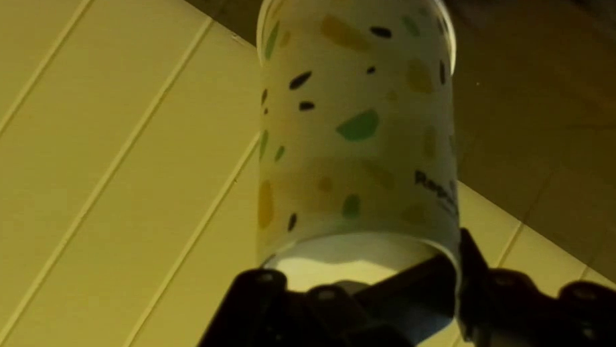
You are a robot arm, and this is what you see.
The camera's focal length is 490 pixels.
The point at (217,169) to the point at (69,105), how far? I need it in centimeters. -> I get 12 cm.
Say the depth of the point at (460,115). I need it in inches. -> Estimated at 11 in.
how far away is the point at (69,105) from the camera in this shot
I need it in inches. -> 16 in from the camera.
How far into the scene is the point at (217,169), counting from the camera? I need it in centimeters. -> Estimated at 42 cm.
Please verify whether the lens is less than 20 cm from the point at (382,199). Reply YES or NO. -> YES
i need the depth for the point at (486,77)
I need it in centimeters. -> About 22 cm from the camera.
